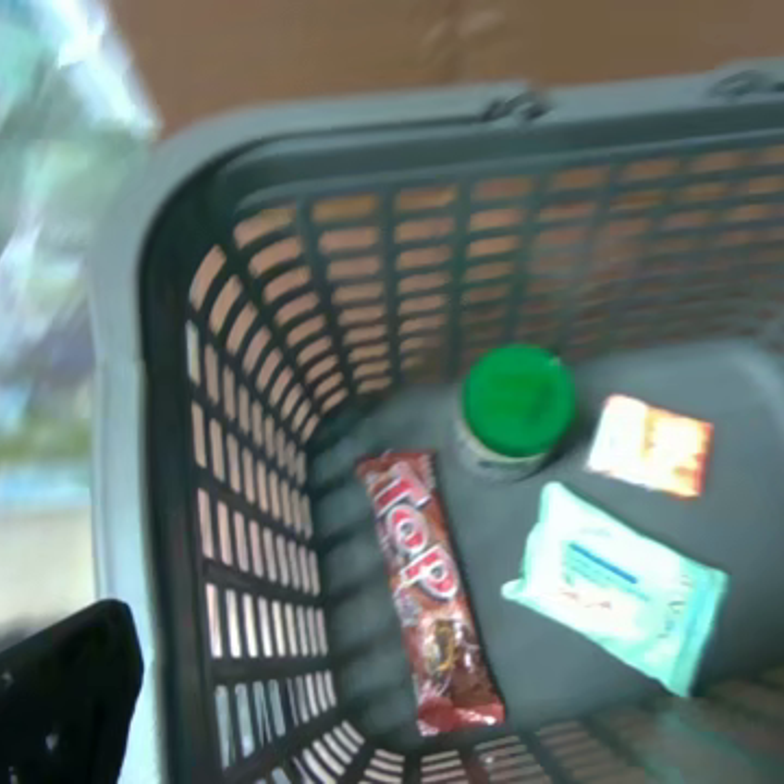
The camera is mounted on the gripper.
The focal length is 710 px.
Told to pick the object farther right in the photo, which should the robot choose: the pale green packet near [608, 580] or the red snack wrapper? -> the pale green packet
A lid slides in horizontally and hides the pale green packet near [608, 580] only after hiding the red snack wrapper. From which side of the image does it enter: left or right? -> left
